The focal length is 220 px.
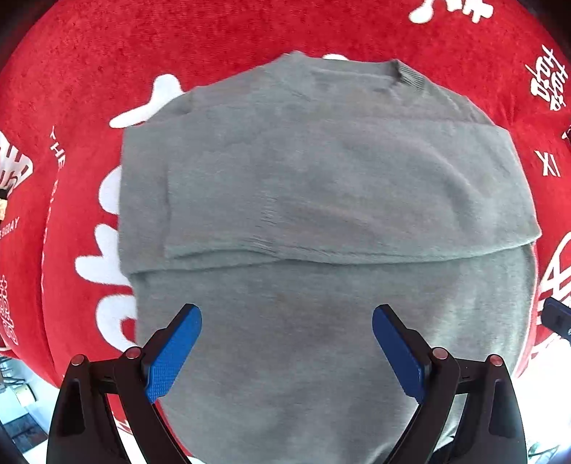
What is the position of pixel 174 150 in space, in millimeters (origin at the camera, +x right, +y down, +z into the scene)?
(-102, -76, 179)

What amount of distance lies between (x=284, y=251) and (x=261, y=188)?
0.050 m

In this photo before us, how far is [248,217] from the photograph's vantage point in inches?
6.18

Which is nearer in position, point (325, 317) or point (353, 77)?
point (325, 317)

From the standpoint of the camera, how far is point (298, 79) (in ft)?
0.605

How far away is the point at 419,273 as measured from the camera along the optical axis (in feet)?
0.473

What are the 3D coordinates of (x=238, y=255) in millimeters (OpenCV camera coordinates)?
(-33, 16, 154)

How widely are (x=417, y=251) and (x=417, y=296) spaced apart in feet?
0.109

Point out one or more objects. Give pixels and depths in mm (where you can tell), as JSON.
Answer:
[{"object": "red cloth", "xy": [102, 50]}, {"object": "grey sweater", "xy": [320, 198], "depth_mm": 155}]

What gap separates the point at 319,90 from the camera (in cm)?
18.6

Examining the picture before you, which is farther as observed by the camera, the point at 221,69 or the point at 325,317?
the point at 221,69

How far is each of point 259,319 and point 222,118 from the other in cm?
17.2

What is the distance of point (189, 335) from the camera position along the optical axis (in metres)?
0.089

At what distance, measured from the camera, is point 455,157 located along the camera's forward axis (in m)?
0.160

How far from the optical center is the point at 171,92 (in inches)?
8.31

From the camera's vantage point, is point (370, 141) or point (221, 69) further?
point (221, 69)

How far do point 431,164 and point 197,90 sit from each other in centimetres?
23.6

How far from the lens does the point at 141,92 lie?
0.663ft
